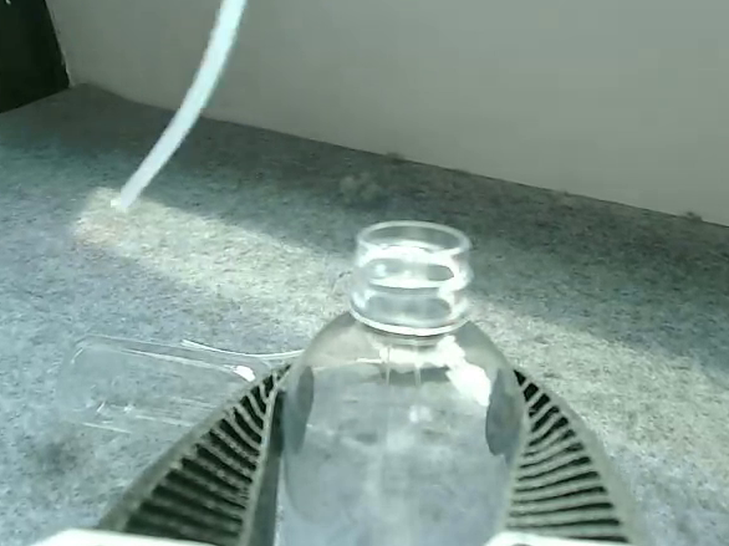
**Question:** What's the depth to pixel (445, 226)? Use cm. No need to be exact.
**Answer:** 42 cm

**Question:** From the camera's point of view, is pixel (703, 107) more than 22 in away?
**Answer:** nope

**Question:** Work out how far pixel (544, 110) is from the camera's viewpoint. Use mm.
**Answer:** 434 mm

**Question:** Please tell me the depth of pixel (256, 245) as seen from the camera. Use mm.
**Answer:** 401 mm

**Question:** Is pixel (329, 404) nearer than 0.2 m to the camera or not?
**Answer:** yep

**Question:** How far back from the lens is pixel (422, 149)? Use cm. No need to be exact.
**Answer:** 51 cm

